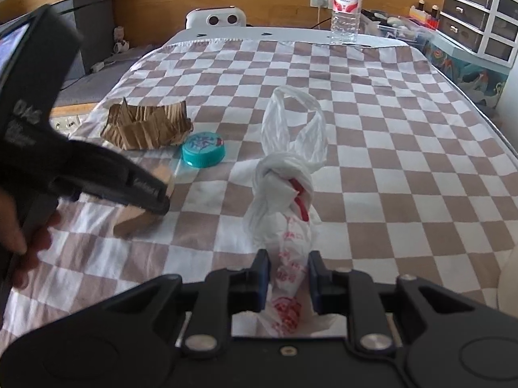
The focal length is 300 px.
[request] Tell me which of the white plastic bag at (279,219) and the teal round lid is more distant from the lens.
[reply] the teal round lid
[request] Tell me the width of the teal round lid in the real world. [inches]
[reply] 1.9 in
